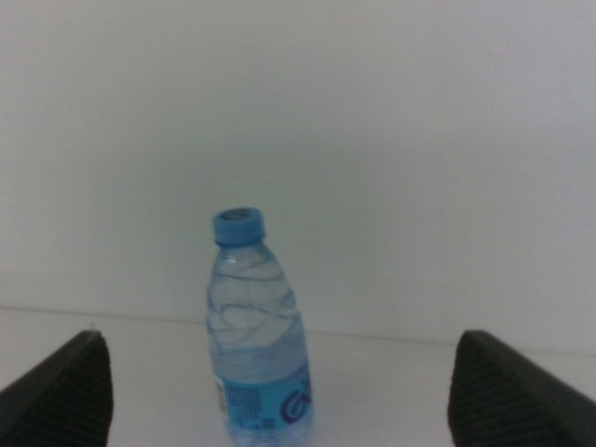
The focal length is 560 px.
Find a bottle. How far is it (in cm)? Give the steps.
Position in the image: (258, 335)
Edges: (208, 335), (302, 322)
Apparent size = sqrt((302 - 208)^2 + (335 - 322)^2) = 95 px
True size ≈ 6.5 cm
Depth = focal length * true size / apparent size = 560 * 6.5 / 95 = 38.3 cm
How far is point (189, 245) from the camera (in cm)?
54.1
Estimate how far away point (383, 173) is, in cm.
44.9
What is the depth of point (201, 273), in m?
0.55
